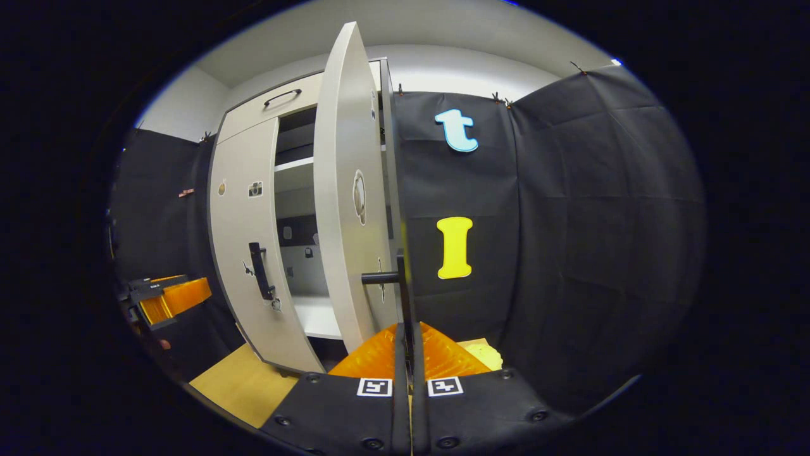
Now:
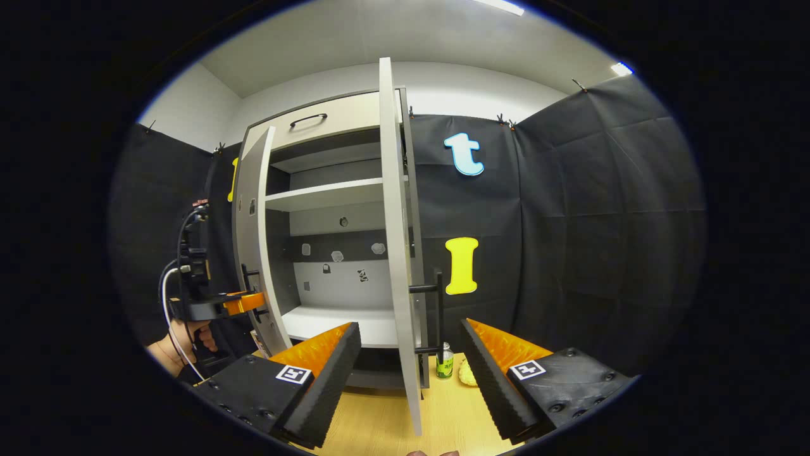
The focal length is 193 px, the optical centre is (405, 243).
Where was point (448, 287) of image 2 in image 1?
[439, 270]
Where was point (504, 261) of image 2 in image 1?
[501, 243]
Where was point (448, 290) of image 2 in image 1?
[439, 274]
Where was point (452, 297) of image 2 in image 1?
[443, 281]
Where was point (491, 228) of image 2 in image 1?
[486, 208]
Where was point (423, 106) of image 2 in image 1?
[415, 84]
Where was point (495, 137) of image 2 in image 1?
[490, 115]
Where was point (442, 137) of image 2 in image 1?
[432, 113]
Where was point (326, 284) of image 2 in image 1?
[310, 269]
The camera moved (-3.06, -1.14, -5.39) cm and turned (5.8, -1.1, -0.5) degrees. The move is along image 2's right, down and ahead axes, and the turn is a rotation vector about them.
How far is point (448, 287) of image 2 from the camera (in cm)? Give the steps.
In image 1: (439, 270)
Lens distortion: small
With the camera's turn undone = (439, 270) rotated by (-5.8, 1.1, 0.5) degrees = (443, 291)
Shift in x = 443 - 448 = -5 px, too small to triangulate
Depth by eye: about 74.1 cm
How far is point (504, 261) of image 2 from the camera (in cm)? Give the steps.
In image 1: (501, 243)
Lens distortion: too large to triangulate
Depth by eye: about 72.0 cm
